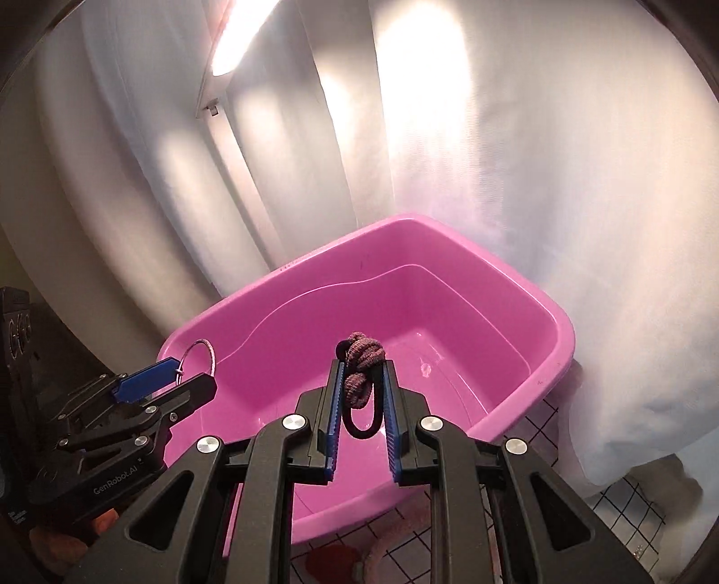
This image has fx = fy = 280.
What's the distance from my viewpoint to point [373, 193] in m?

0.353

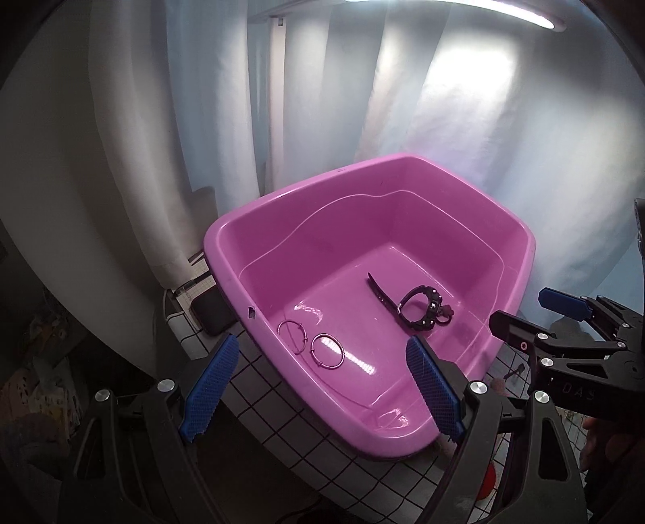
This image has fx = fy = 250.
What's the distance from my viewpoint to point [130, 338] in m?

0.397

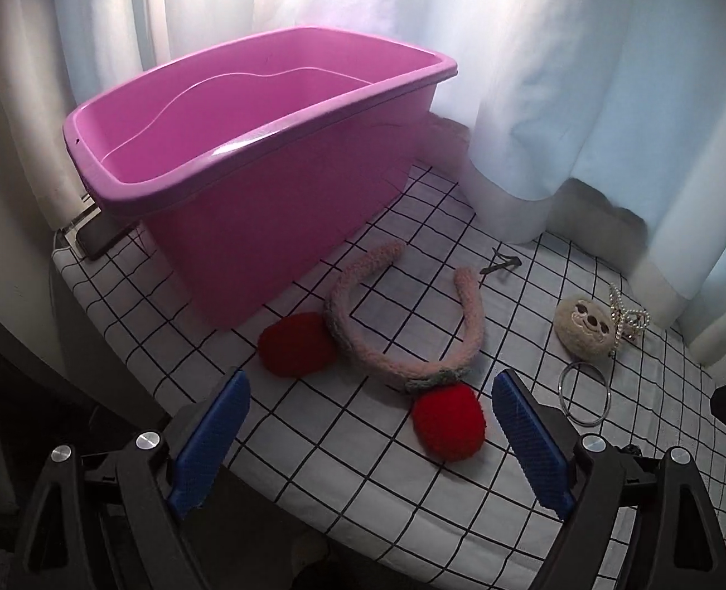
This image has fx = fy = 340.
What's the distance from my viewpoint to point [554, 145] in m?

0.301

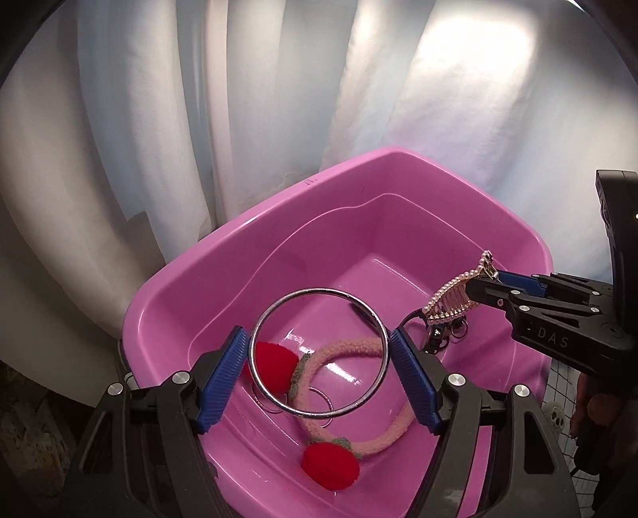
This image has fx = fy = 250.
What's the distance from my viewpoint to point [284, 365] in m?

0.248

